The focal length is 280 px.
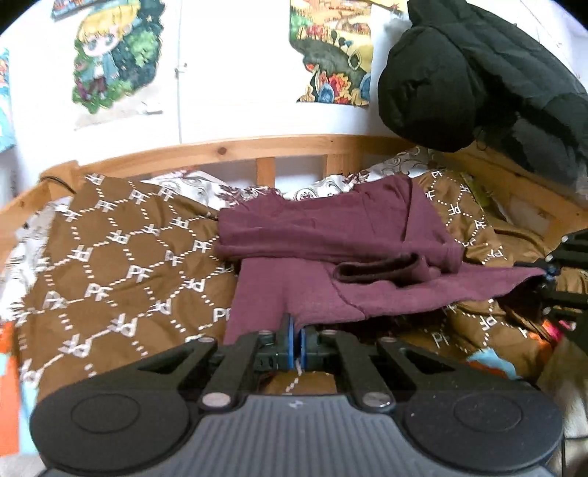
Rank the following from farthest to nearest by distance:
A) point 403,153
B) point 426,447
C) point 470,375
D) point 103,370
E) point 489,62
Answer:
1. point 403,153
2. point 489,62
3. point 103,370
4. point 470,375
5. point 426,447

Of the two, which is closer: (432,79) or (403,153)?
(432,79)

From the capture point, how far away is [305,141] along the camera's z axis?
2.176 feet

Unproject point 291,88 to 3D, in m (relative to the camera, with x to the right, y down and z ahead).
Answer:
(-0.016, -0.454, 0.639)

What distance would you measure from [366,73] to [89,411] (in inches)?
35.42

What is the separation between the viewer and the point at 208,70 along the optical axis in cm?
54.3

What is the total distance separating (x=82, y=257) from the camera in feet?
1.019

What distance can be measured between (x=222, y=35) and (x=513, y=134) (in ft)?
2.422

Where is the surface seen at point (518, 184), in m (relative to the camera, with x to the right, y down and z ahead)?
(0.567, -0.182, 0.510)

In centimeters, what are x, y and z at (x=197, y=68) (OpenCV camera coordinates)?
(-24.7, -46.9, 52.9)

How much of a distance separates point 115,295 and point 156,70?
1.808 feet

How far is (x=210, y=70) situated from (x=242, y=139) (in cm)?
21.2

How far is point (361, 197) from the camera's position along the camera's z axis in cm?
57.6

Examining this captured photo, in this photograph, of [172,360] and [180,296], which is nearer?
[172,360]

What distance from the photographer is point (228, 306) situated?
392 mm

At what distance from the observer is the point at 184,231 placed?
0.486 meters

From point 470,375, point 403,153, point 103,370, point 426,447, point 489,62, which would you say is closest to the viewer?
point 426,447

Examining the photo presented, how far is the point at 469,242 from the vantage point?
47.0 centimetres

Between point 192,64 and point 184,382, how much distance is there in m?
0.720

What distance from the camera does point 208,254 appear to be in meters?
0.478

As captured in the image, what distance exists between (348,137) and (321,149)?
8.7 cm

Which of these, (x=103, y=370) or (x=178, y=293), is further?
(x=178, y=293)

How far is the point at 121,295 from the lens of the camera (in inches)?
12.51
